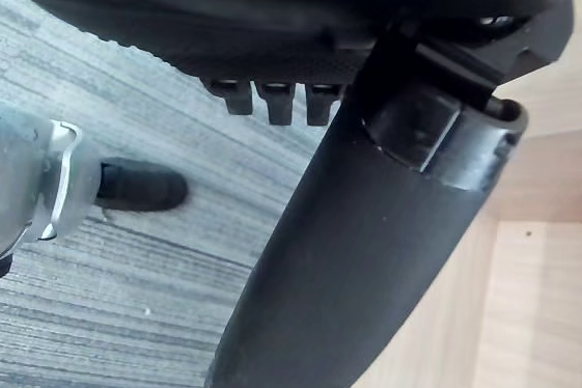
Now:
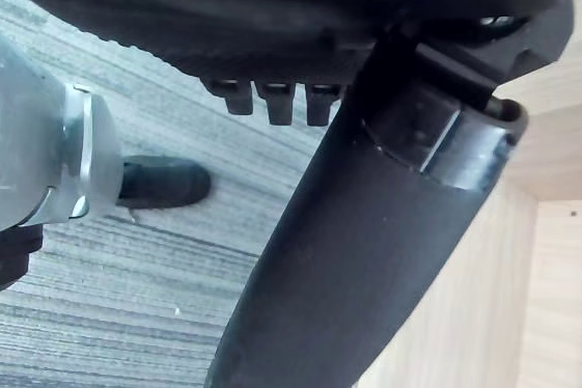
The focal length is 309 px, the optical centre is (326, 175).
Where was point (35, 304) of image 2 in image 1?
[7, 299]
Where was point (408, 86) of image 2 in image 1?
on the gripper
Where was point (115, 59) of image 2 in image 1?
[104, 66]
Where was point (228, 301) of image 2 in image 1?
[199, 304]
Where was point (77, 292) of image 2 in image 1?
[49, 288]
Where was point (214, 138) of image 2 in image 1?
[195, 146]
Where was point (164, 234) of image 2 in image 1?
[139, 237]
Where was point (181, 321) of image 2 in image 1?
[150, 321]
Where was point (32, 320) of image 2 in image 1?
[3, 314]
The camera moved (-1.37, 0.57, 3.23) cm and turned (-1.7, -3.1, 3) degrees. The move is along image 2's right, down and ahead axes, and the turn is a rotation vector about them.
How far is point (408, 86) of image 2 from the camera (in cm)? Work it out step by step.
In image 1: it moves with the camera, so can't triangulate
Estimated depth: about 4.5 cm
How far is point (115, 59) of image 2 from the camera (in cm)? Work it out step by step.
In image 1: (104, 66)
Lens distortion: small
With the camera's turn undone = (104, 66) rotated by (1.7, 3.1, -3) degrees = (121, 71)
Shift in y = 71 - 59 = 12 px
Pixels from centre = 71 - 175 = -104 px
Depth = (focal length * move down - pixels from centre * move ahead) / shift = (309 * 0.57 - (-104) * 3.23) / 12 = (176.13 - (-335.92)) / 12 = 512.05 / 12 = 42.7 cm
